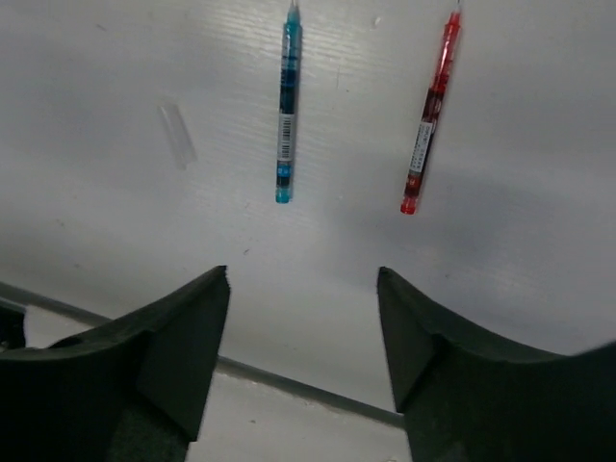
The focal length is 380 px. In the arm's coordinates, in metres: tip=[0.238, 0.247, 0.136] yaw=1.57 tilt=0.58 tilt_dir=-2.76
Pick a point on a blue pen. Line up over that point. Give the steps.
Blue pen: at (292, 38)
Spot straight below the gripper: (349, 201)
Offset right in the image ≈ -0.035 m
Offset up in the image ≈ 0.100 m
Image right, in the arm's axes = (cos(yaw), sin(yaw)) = (cos(1.57), sin(1.57)) = (0.001, 1.000)
Image up, in the arm's axes = (-sin(yaw), cos(yaw)) = (-1.000, 0.001)
Move = offset right * image right + offset up * image up = -0.035 * (0.001, 1.000) + 0.100 * (-1.000, 0.001) = (-0.100, -0.035) m
Target = tip + move = (0.238, 0.247) + (-0.100, -0.035) = (0.138, 0.212) m
Distance to move = sqrt((-0.100)^2 + (-0.035)^2) = 0.106 m
Lined up to begin with (within 0.02 m)? 0.106 >= 0.02, so no
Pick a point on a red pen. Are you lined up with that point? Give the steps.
Red pen: at (426, 132)
Spot straight below the gripper: (349, 201)
Offset right in the image ≈ 0.046 m
Offset up in the image ≈ 0.047 m
Image right, in the arm's axes = (cos(yaw), sin(yaw)) = (cos(1.57), sin(1.57)) = (0.001, 1.000)
Image up, in the arm's axes = (-sin(yaw), cos(yaw)) = (-1.000, 0.001)
Move = offset right * image right + offset up * image up = 0.046 * (0.001, 1.000) + 0.047 * (-1.000, 0.001) = (-0.047, 0.046) m
Target = tip + move = (0.238, 0.247) + (-0.047, 0.046) = (0.191, 0.293) m
Distance to move = sqrt((-0.047)^2 + 0.046^2) = 0.066 m
Lined up (within 0.02 m)? 0.066 >= 0.02, so no
